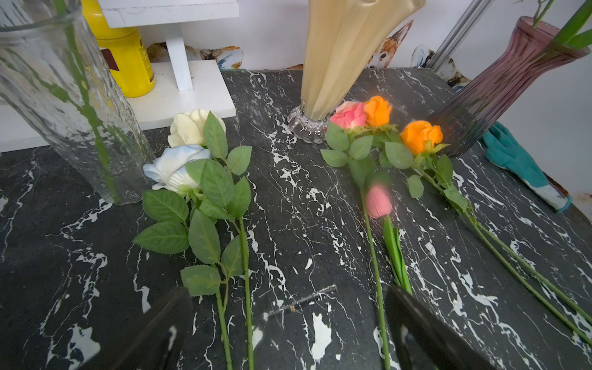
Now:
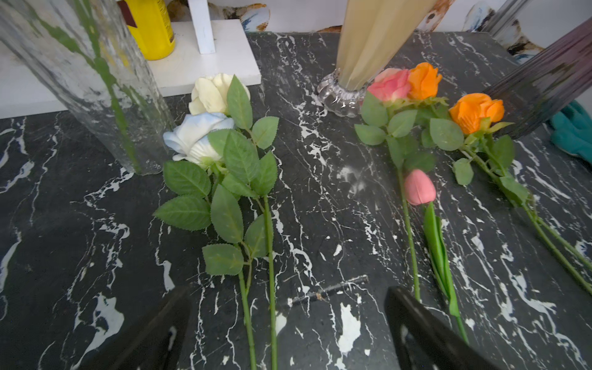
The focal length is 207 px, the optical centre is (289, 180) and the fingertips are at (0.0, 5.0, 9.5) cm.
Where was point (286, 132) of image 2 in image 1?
[260, 158]
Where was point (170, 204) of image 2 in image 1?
[149, 230]
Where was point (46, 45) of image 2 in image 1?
[41, 98]
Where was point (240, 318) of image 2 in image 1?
[217, 336]
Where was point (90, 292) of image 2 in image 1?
[65, 324]
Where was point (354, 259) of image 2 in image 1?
[323, 270]
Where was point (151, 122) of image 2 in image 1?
[132, 156]
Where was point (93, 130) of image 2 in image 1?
[76, 165]
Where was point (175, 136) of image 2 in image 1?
[155, 167]
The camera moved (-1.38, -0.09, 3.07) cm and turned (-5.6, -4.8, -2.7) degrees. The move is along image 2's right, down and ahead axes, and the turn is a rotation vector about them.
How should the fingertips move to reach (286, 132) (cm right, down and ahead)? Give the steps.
In image 1: (260, 158)
Lens distortion: small
Corrected for the turn = (260, 158) rotated by (5.6, 4.8, 2.7) degrees = (279, 137)
Shift in x = 279 − 286 = -7 px, too small to triangulate
Depth ≈ 31.7 cm
Right of the camera ≈ -0.4 cm
Down from the camera ≈ -6.9 cm
Offset = (right, down, depth) − fingertips = (-0.4, -6.9, 31.7) − (0.0, 5.0, 9.5) = (-0.4, -11.9, 22.2) cm
Would closing now pinch that exact spot? no
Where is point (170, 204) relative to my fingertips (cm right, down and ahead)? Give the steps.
In image 1: (149, 230)
Lens distortion: small
Corrected for the turn = (149, 230) rotated by (5.6, 4.8, 2.7) degrees = (173, 201)
Shift in x = 173 − 170 = 3 px, too small to triangulate
Depth ≈ 20.6 cm
Right of the camera ≈ -11.8 cm
Down from the camera ≈ 2.2 cm
Offset = (right, down, depth) − fingertips = (-11.8, 2.2, 20.6) − (0.0, 5.0, 9.5) = (-11.8, -2.8, 11.1) cm
Would closing now pinch that exact spot? no
